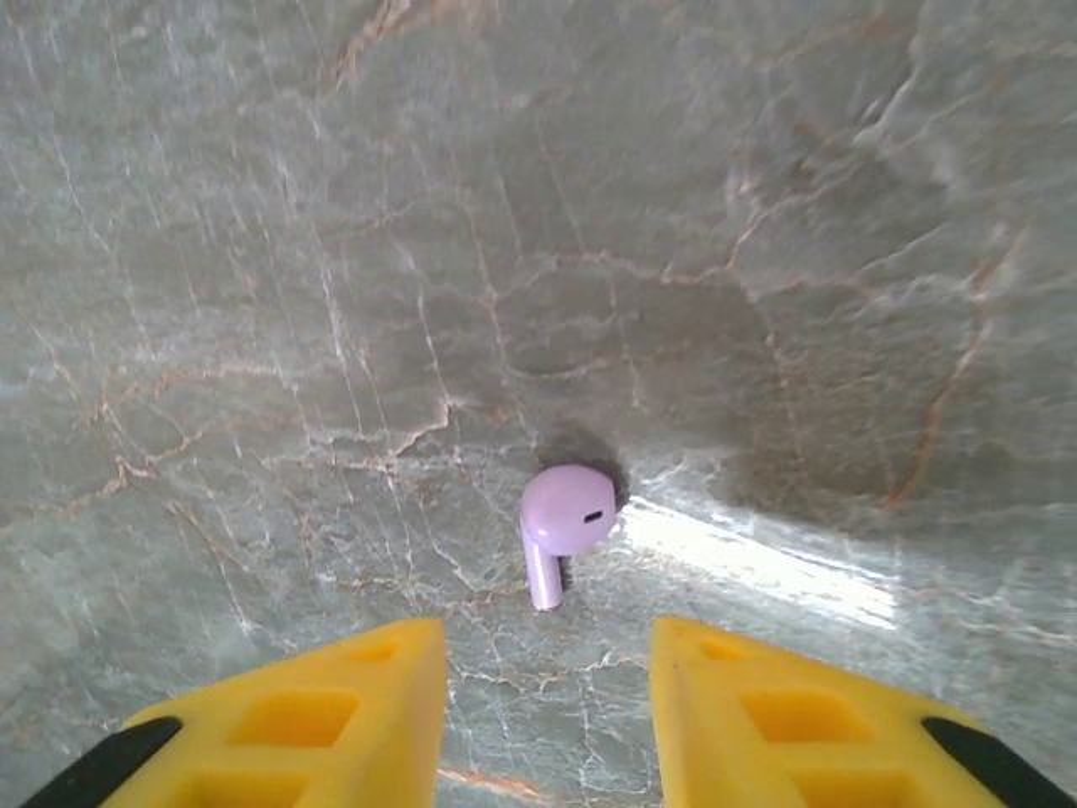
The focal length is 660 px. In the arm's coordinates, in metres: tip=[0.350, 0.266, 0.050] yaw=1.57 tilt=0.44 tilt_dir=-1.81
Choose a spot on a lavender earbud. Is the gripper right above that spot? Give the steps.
Lavender earbud: at (569, 504)
Spot straight below the gripper: (617, 538)
Offset right in the image: about -0.006 m
Offset up in the image: about 0.011 m
Image right, in the arm's axes = (cos(yaw), sin(yaw)) = (cos(1.57), sin(1.57)) = (0.001, 1.000)
Image up, in the arm's axes = (-sin(yaw), cos(yaw)) = (-1.000, 0.001)
Move = offset right * image right + offset up * image up = -0.006 * (0.001, 1.000) + 0.011 * (-1.000, 0.001) = (-0.011, -0.006) m
New position = tip + move = (0.350, 0.266) + (-0.011, -0.006) = (0.339, 0.260) m
Distance to move = sqrt((-0.011)^2 + (-0.006)^2) = 0.013 m
Lined up (within 0.02 m)? 0.013 < 0.02, so yes
